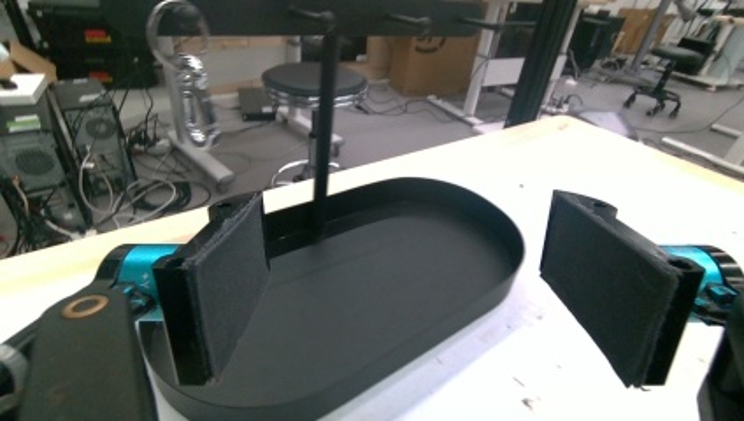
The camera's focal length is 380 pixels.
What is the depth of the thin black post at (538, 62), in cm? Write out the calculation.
Physical size ≈ 10.6 cm
Opposite edges: (526, 58), (554, 68)
Size in pixels = sqrt((554 - 526)^2 + (68 - 58)^2) = 30 px
Depth = focal length * physical size / size in pixels = 380 * 10.6 / 30 = 134.3 cm
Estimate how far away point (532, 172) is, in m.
0.49
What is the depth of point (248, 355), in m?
0.24
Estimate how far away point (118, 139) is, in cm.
132.7
